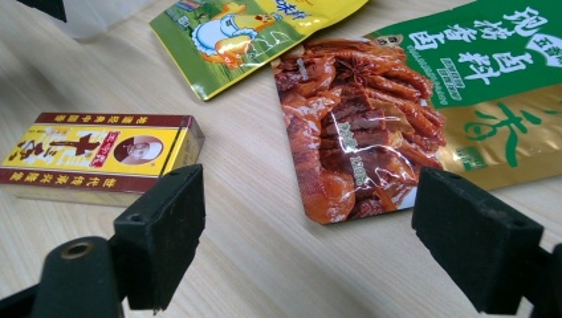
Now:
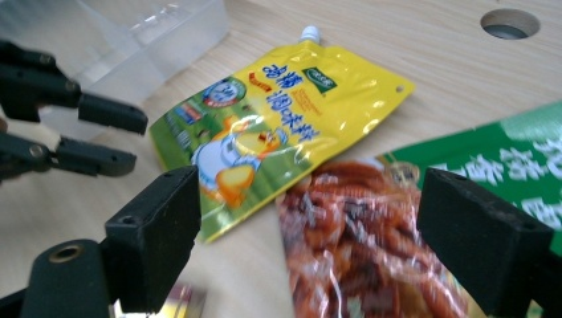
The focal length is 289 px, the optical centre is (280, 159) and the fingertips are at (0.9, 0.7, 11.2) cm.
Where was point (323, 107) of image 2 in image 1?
[314, 0]
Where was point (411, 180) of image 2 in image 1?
[395, 42]
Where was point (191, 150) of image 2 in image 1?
[191, 28]
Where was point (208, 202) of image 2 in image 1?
[207, 66]
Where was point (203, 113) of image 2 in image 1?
[202, 2]
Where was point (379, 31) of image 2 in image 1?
out of view
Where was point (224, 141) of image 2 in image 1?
[223, 19]
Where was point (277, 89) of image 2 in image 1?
out of view
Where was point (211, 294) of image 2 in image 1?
[210, 137]
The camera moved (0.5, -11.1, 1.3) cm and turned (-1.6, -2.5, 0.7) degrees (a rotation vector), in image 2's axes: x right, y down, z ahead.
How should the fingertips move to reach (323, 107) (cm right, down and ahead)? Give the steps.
Match in image 1: (314, 0)
Lens distortion: small
Corrected for the turn = (314, 0) rotated by (1.6, 2.5, -0.7) degrees = (325, -12)
Disparity in y = -12 - 107 = -119 px
Pixels from centre = -12 - 159 = -171 px
Depth = (focal length · move down - pixels from centre · move ahead) / disparity = (289 · (-11.1) - (-171) · 1.3) / (-119) = (-3207.9 - (-222.3)) / (-119) = -2985.6 / (-119) = 25.1 cm
Right of the camera = (x - centre x) · depth / focal length = (323 - 280) · 25.1 / 289 = 3.7 cm
Down from the camera = (y - centre y) · depth / focal length = (107 - 159) · 25.1 / 289 = -4.5 cm
From the fingertips = (right, down, depth) - fingertips = (3.7, -4.5, 25.1) - (0.9, 0.7, 11.2) = (2.8, -5.2, 13.9) cm
Between the fingers? no
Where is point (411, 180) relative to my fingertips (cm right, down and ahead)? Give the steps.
Match in image 1: (395, 42)
Lens distortion: small
Corrected for the turn = (395, 42) rotated by (1.6, 2.5, -0.7) degrees = (410, 29)
Disparity in y = 29 - 180 = -151 px
Pixels from centre = 29 - 159 = -130 px
Depth = (focal length · move down - pixels from centre · move ahead) / disparity = (289 · (-11.1) - (-130) · 1.3) / (-151) = (-3207.9 - (-169)) / (-151) = -3038.9 / (-151) = 20.1 cm
Right of the camera = (x - centre x) · depth / focal length = (411 - 280) · 20.1 / 289 = 9.1 cm
Down from the camera = (y - centre y) · depth / focal length = (180 - 159) · 20.1 / 289 = 1.5 cm
From the fingertips = (right, down, depth) - fingertips = (9.1, 1.5, 20.1) - (0.9, 0.7, 11.2) = (8.2, 0.8, 8.9) cm
Between the fingers? no
